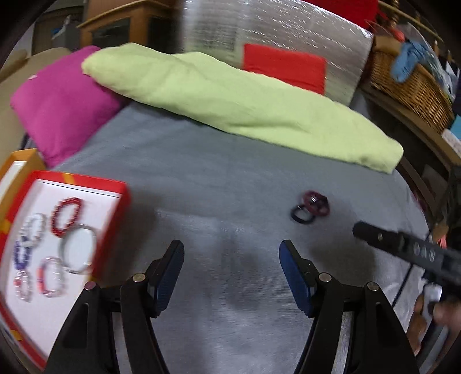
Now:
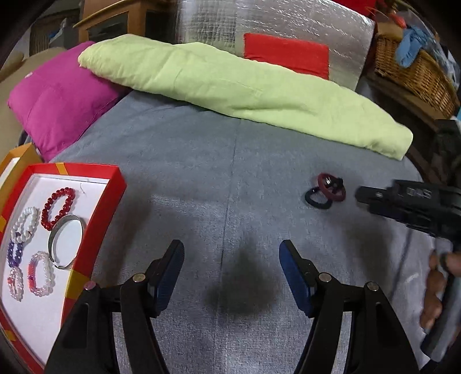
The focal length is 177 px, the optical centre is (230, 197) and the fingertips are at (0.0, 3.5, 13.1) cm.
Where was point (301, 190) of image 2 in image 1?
[288, 207]
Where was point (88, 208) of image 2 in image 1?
[97, 219]
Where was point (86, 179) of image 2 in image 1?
[93, 190]
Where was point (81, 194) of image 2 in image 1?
[89, 204]
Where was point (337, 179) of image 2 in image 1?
[322, 197]
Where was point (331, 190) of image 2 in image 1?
[316, 207]
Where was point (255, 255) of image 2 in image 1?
[247, 264]
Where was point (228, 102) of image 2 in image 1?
[226, 119]
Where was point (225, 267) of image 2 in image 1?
[221, 275]
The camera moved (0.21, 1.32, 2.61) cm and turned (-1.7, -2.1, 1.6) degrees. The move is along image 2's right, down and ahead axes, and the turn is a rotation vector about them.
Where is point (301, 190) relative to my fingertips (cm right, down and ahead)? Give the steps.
Same point in image 1: (288, 207)
Lens distortion: too large to triangulate
Depth by eye: about 20.7 cm
Right of the camera: about 8.9 cm
Down from the camera: about -0.8 cm
From the fingertips = (right, down, depth) - fingertips = (8.9, -0.8, 20.7) - (0.0, 3.5, 13.1) = (8.9, -4.3, 7.6) cm
Between the fingers? no
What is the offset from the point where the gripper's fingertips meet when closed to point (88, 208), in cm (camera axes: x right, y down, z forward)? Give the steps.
Same point in image 1: (97, 219)
Lens distortion: too large to triangulate
Depth by eye: about 15.2 cm
Right of the camera: about -16.0 cm
Down from the camera: about 1.3 cm
From the fingertips = (right, down, depth) - fingertips = (-16.0, 1.3, 15.2) - (0.0, 3.5, 13.1) = (-16.0, -2.2, 2.1) cm
Between the fingers? no
